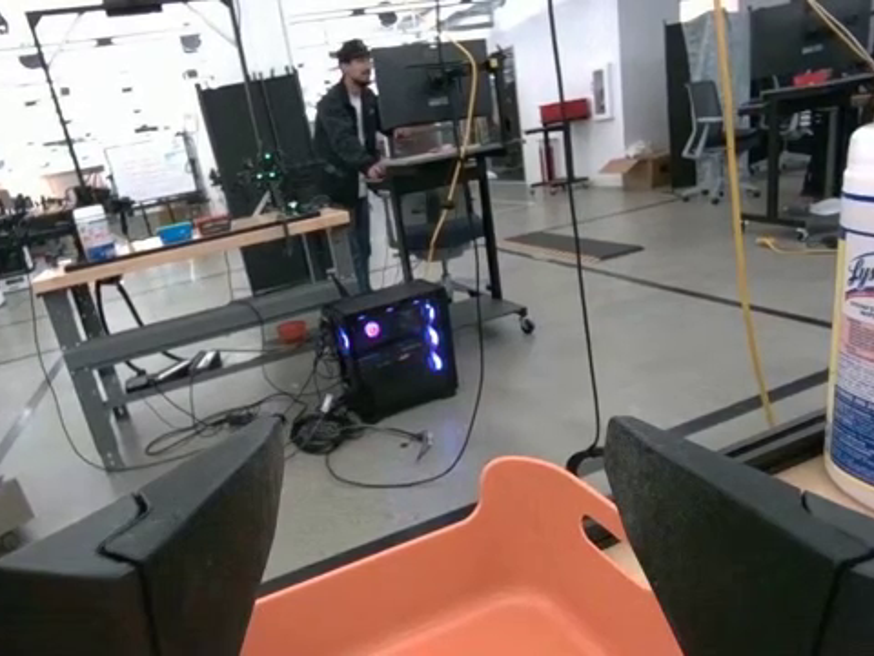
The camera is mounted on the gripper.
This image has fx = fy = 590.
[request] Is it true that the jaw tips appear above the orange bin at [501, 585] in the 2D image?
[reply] yes
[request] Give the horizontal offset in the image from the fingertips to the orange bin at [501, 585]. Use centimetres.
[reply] 5.2 to the right
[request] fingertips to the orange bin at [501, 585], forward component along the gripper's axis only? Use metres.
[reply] 0.159
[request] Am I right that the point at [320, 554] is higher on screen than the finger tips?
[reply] no
